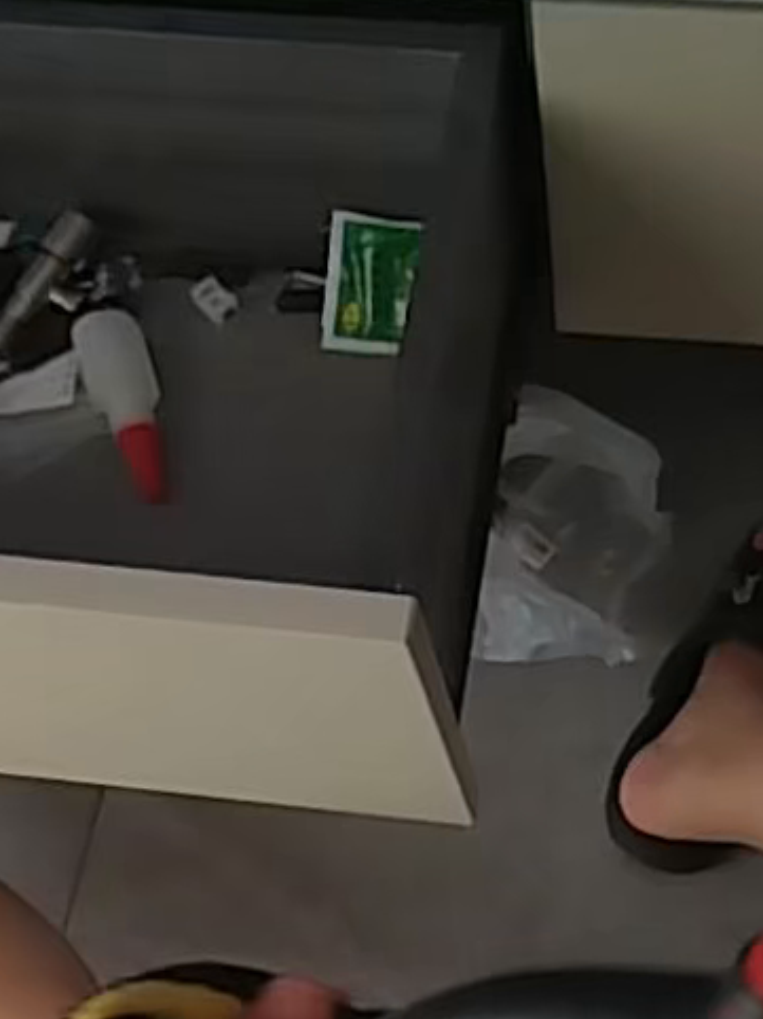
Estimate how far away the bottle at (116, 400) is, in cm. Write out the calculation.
Edge pixels: (97, 306), (162, 502)
Real size ≈ 10.5 cm
Size in the image = sqrt((162 - 97)^2 + (502 - 306)^2) = 206 px
Focal length ≈ 1300 px
Distance = focal length * real size / size in the image = 1300 * 10.5 / 206 = 66.3 cm
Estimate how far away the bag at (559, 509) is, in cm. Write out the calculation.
Edge pixels: (571, 396), (528, 664)
Real size ≈ 18.3 cm
Size in the image = sqrt((571 - 528)^2 + (664 - 396)^2) = 271 px
Distance = focal length * real size / size in the image = 1300 * 18.3 / 271 = 87.8 cm
